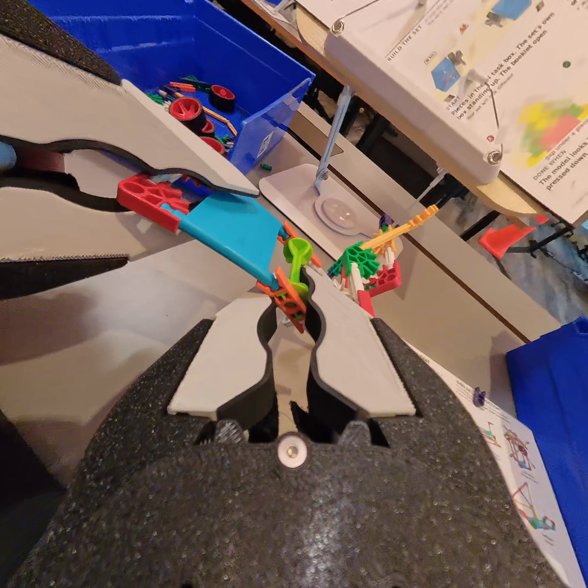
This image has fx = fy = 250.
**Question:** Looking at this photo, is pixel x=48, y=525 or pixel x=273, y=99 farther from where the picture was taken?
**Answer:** Pixel x=273, y=99

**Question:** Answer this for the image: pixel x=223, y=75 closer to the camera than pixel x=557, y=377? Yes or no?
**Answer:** No

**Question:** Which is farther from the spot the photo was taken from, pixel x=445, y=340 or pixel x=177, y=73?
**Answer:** Pixel x=177, y=73

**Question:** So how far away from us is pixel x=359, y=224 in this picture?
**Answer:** About 0.396 m

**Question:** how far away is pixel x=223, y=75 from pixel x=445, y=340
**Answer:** About 0.554 m

